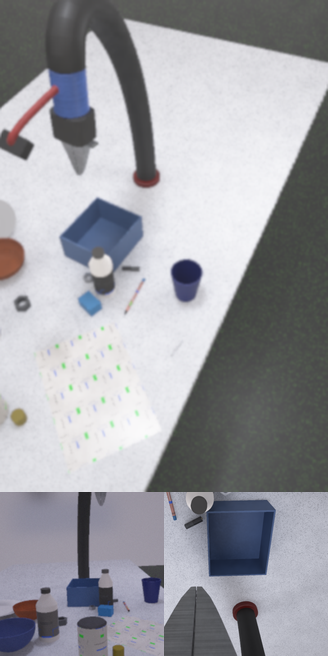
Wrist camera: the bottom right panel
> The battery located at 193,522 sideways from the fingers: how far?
Should be 2.7 cm to the left.
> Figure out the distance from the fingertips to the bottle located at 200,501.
My estimate: 24.5 cm.
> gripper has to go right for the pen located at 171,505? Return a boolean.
false
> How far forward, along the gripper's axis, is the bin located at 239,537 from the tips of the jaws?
Roughly 38.9 cm.
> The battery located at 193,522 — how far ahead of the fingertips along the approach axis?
Around 38.5 cm forward.
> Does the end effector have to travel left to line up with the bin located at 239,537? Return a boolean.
false
